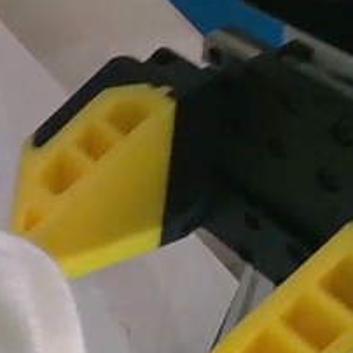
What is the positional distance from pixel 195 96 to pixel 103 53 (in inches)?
22.05

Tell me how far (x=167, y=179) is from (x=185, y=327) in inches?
16.72

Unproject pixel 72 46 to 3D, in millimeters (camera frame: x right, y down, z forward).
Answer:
(-112, -141, 736)

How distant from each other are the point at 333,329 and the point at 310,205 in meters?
0.050

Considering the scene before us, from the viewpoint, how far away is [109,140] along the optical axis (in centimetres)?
18.1

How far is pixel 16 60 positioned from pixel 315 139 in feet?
1.743

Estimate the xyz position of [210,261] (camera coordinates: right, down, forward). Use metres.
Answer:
(0.031, 0.084, 0.702)

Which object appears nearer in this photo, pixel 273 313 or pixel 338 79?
pixel 273 313

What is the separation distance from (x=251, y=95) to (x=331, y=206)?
1.41 inches

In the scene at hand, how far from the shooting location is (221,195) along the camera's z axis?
21.7 centimetres

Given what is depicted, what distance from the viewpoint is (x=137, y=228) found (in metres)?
0.201

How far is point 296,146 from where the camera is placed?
18.8cm

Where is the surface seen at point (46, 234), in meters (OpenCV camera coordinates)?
(-0.033, 0.015, 0.171)

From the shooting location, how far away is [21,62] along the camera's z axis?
673 mm

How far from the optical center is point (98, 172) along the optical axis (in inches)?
6.95

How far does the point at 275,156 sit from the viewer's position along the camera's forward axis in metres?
0.195

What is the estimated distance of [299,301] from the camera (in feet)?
0.495

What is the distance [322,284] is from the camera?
0.155 meters

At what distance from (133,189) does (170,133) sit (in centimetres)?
1.8

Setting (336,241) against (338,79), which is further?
(338,79)
